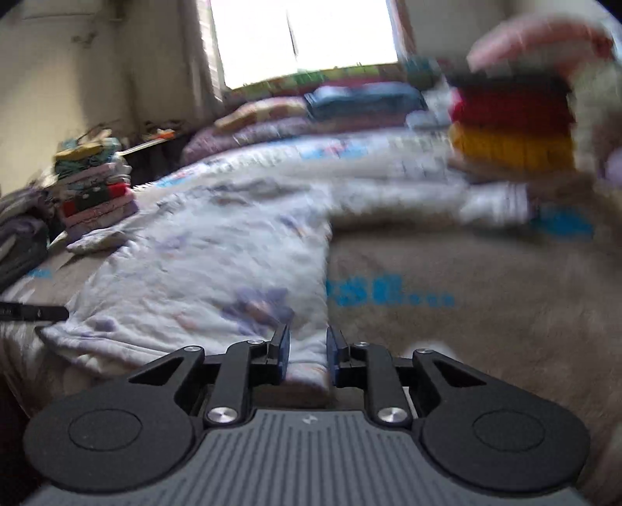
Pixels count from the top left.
> Depth to the spot at pixel column 321, row 390, please. Use a full sentence.
In camera coordinates, the spot at pixel column 321, row 390 has a depth of 11.8 centimetres.
> Please identify which of the spot at pixel column 531, row 349 and the spot at pixel column 140, row 181 is nearest the camera. Use a full sentence.
When the spot at pixel column 531, row 349 and the spot at pixel column 140, row 181 are compared by distance to the camera, the closer is the spot at pixel column 531, row 349.
> How far is the spot at pixel column 125, row 149 from where the picture was taken? Use a full sentence.
The picture puts the spot at pixel column 125, row 149 at a depth of 162.4 centimetres.
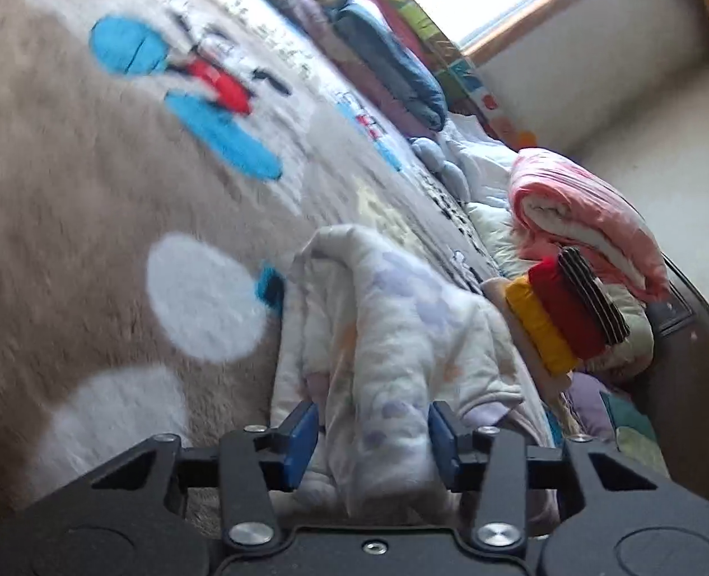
> Depth to the spot at pixel column 595, row 14, please. Use a full sentence.
In camera coordinates, the spot at pixel column 595, row 14 has a depth of 144.5 centimetres.
> Please identify which of the spot at pixel column 181, row 67 and the spot at pixel column 111, row 204 is nearest the camera. Use a full sentence.
When the spot at pixel column 181, row 67 and the spot at pixel column 111, row 204 are compared by distance to the camera, the closer is the spot at pixel column 111, row 204.
> How far is the spot at pixel column 150, row 385 from where the picture was taken? Use a full sentence.
The picture puts the spot at pixel column 150, row 385 at a depth of 13.5 centimetres.
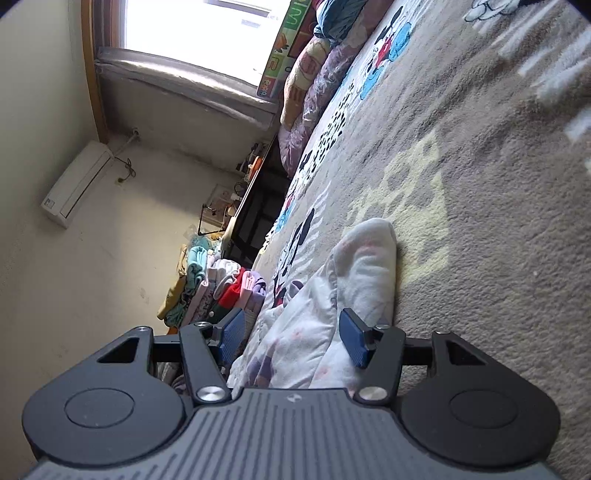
> Depth to the spot at pixel column 162, row 145, please. Use a full sentence.
In camera coordinates, the spot at pixel column 162, row 145 has a depth of 220.7 centimetres.
> Please identify which of the spot at pixel column 127, row 81 and the spot at pixel column 474, row 263 is nearest the camera. Use a full sentence.
When the spot at pixel column 127, row 81 and the spot at pixel column 474, row 263 are compared by distance to the camera, the closer is the spot at pixel column 474, row 263.
> How far is the spot at pixel column 225, row 171 from where the picture was taken? Use a full sentence.
The picture puts the spot at pixel column 225, row 171 at a depth of 234.9 centimetres.
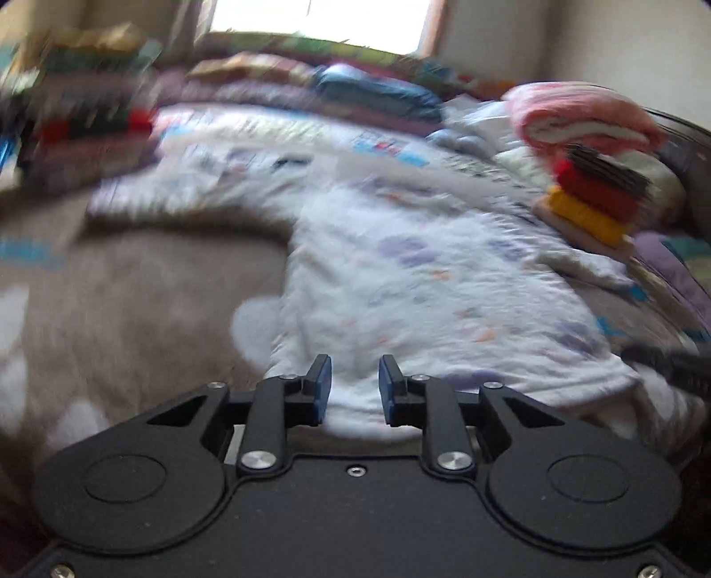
> Depth to the spot at pixel column 309, row 149, please. Use a full sentence.
In camera coordinates, the spot at pixel column 309, row 149 has a depth of 64.3 centimetres.
> Please identify which of the spot at pixel column 546, row 348 and the spot at pixel column 502, row 24 is nearest the camera. Use a full sentence.
When the spot at pixel column 546, row 348 and the spot at pixel column 502, row 24 are compared by distance to the camera, the closer is the spot at pixel column 546, row 348.
> How far is the spot at pixel column 118, row 384 from where the picture was taken? Use a full sentence.
The picture puts the spot at pixel column 118, row 384 at a depth of 13.7 centimetres.
